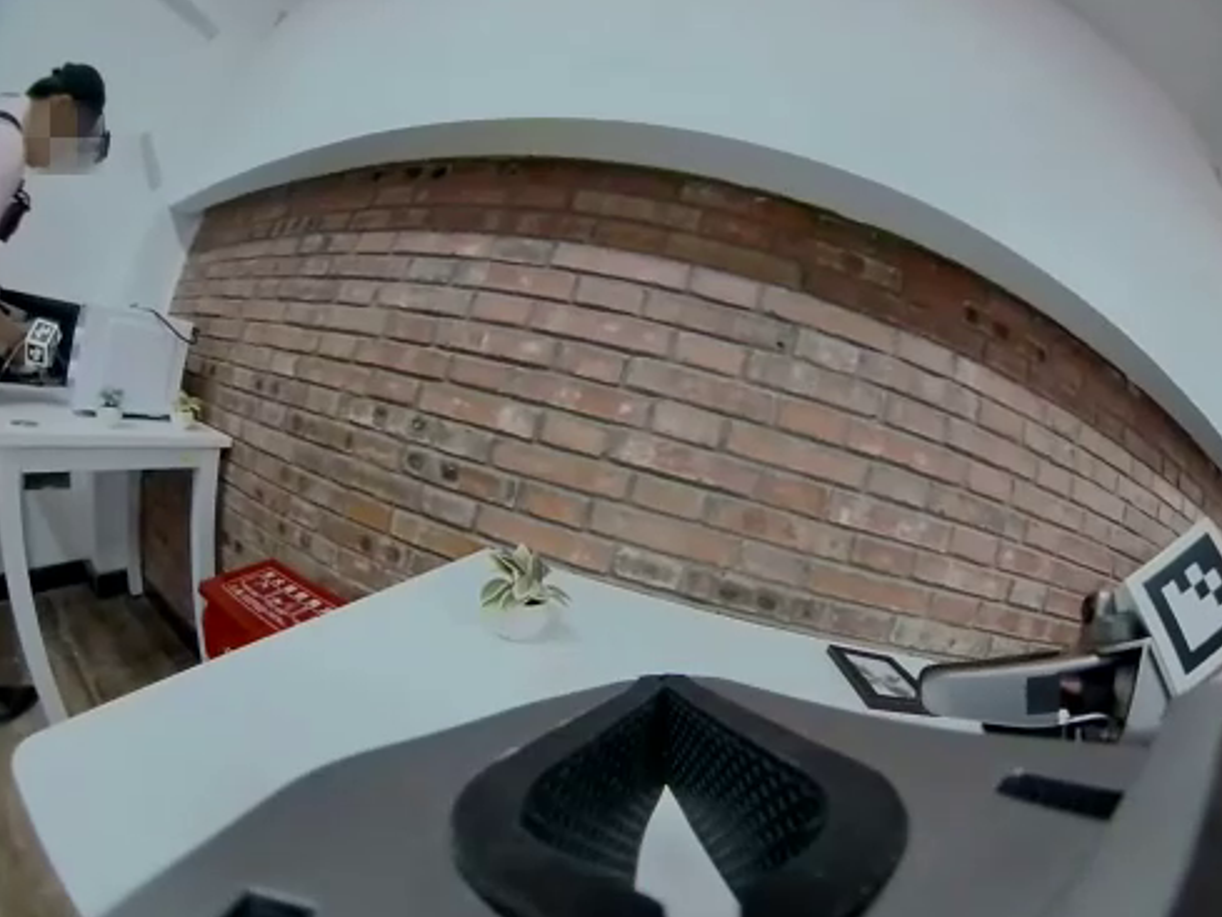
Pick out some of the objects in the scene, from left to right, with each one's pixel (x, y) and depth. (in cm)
- potted plant: [521, 600], 32.1 cm
- black picture frame: [845, 660], 46.1 cm

